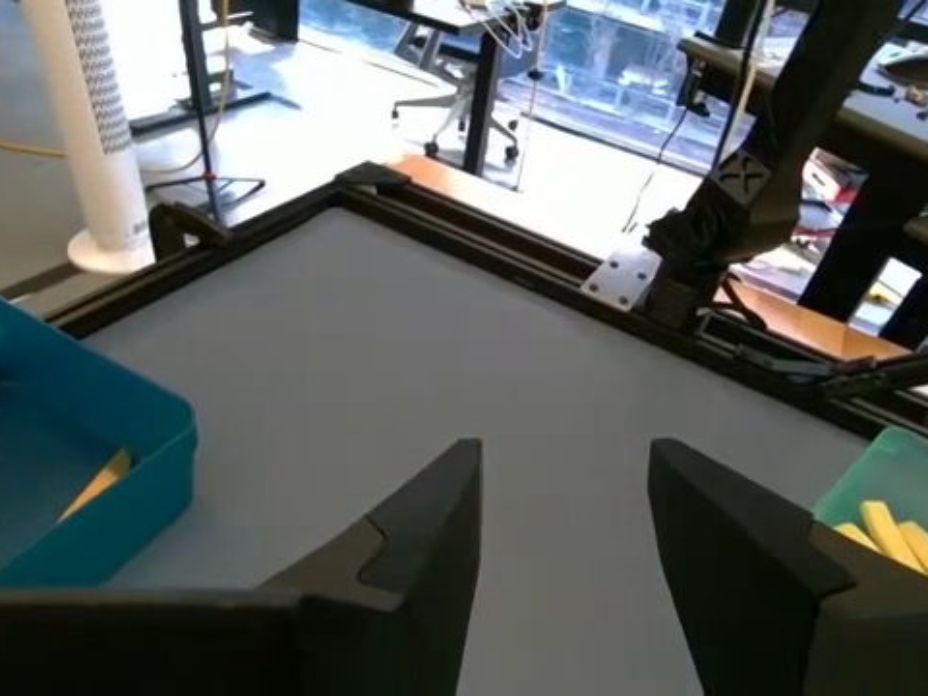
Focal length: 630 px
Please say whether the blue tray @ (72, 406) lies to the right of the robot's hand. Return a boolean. false
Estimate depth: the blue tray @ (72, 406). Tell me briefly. Roughly 15.8 inches.
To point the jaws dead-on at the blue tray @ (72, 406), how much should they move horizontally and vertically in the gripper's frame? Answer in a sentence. Move 11.5 inches left and 4.5 inches down.
